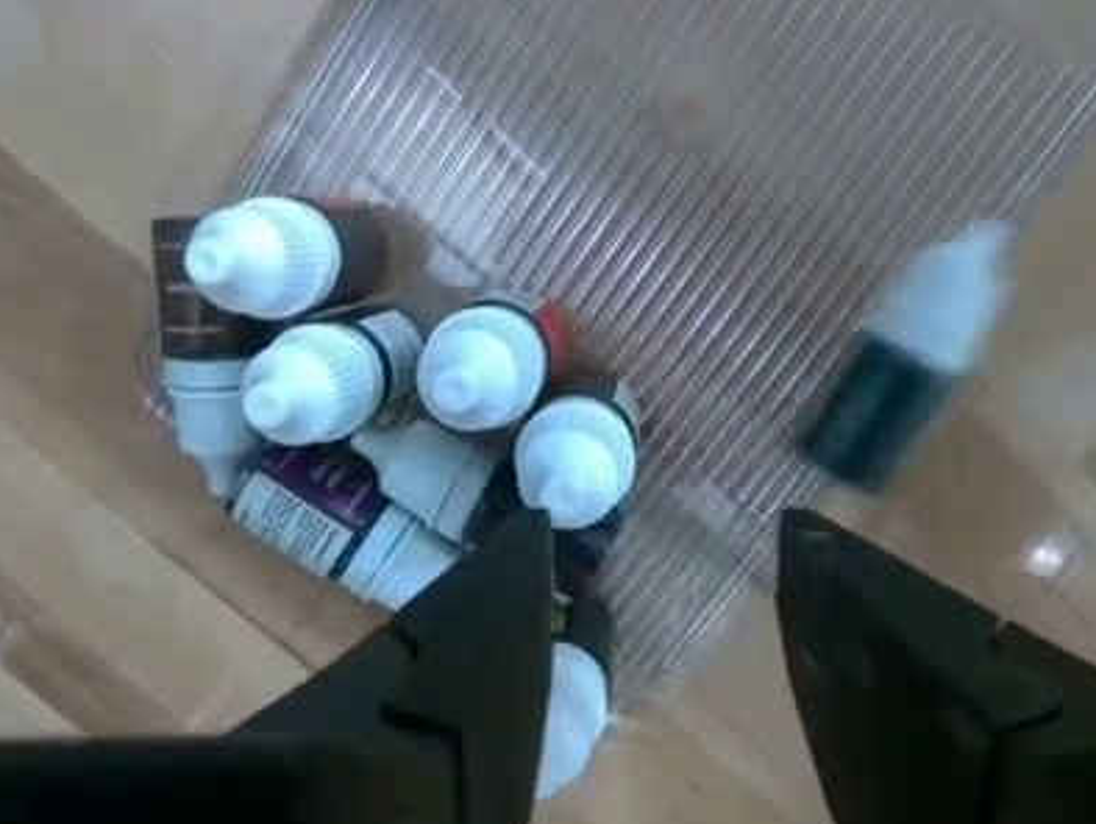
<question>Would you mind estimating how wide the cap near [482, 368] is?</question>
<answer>0.018 m wide.</answer>
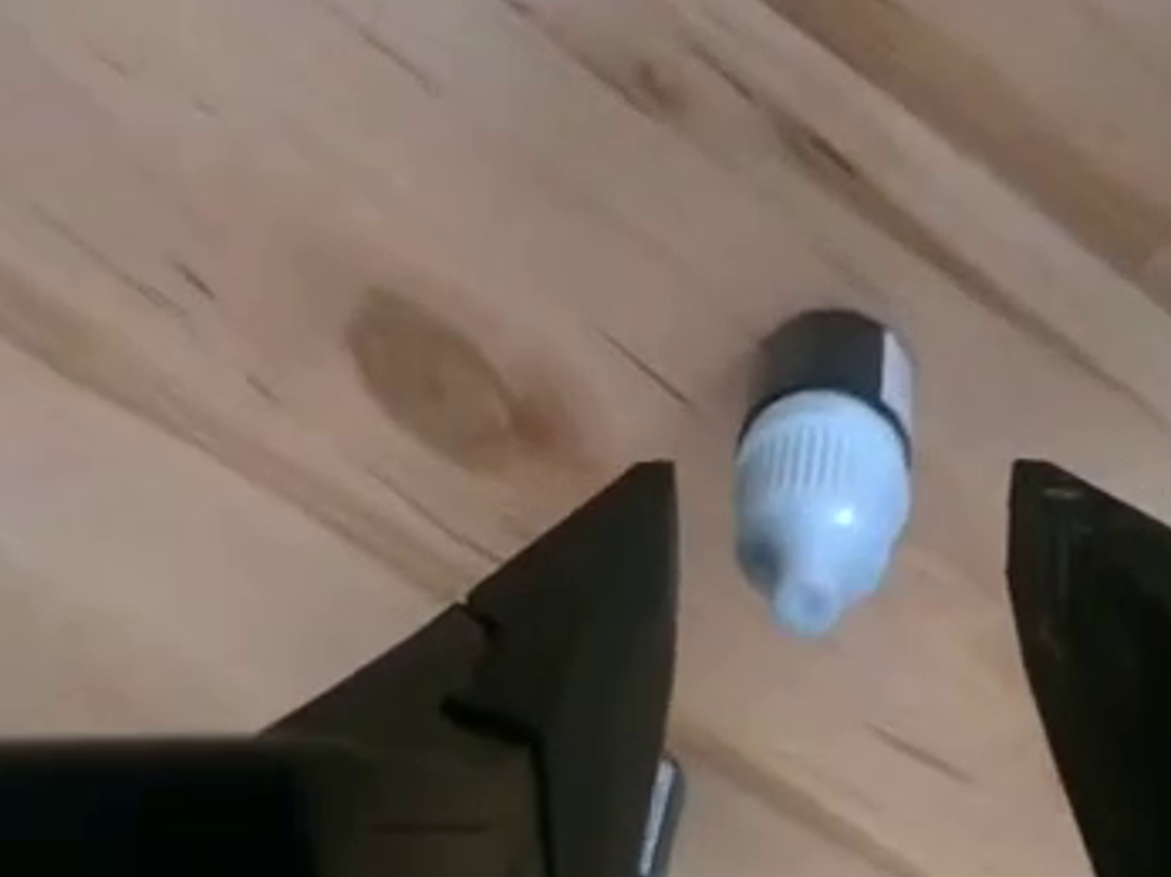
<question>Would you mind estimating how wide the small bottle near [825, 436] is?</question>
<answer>0.017 m wide.</answer>
